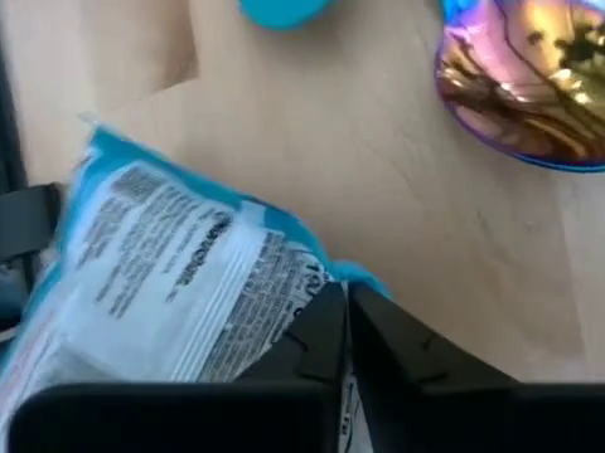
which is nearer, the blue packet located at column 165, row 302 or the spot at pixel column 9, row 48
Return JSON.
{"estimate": "blue packet located at column 165, row 302"}
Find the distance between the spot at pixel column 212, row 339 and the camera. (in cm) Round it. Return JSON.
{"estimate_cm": 9}
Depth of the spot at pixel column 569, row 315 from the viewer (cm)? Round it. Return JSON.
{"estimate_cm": 10}
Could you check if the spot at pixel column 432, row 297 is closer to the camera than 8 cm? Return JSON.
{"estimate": false}
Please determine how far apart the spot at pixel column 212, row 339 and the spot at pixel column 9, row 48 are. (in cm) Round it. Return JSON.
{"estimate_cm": 16}
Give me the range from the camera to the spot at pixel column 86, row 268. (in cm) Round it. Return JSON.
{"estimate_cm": 10}
